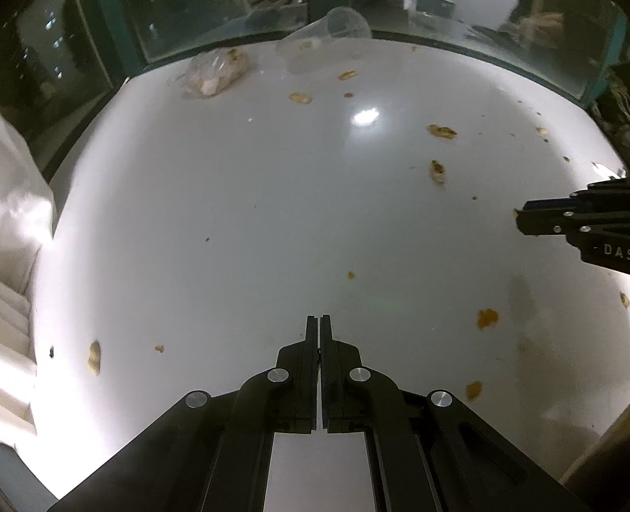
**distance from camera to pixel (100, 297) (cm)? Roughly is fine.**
17cm.

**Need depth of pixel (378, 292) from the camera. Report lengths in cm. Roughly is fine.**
16cm.

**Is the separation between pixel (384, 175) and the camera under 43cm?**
Yes.

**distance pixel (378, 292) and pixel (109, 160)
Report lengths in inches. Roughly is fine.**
14in.

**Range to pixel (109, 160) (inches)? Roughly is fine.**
10in.

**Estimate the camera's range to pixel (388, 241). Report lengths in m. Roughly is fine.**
0.18m.

